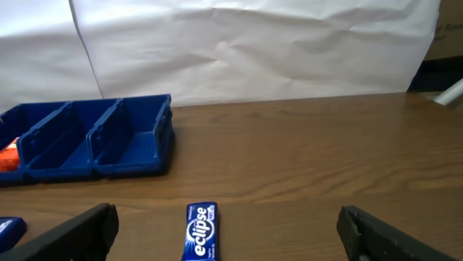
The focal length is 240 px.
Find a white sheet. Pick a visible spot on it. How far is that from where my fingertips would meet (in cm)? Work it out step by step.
Where the fingertips would meet: pixel (232, 203), depth ≈ 9.8 cm
White sheet: pixel (239, 51), depth ≈ 54.2 cm
Forward = object depth - fingertip depth = 54.2 - 9.8 = 44.4 cm
Right of the fingertips ≈ 1.7 cm
Down from the fingertips ≈ -21.7 cm
Straight-line distance = sqrt(forward^2 + right^2 + down^2) = sqrt(44.4^2 + 1.7^2 + (-21.7)^2) = 49.4 cm
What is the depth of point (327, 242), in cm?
26.2
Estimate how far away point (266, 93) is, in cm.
59.6
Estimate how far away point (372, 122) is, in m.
0.48
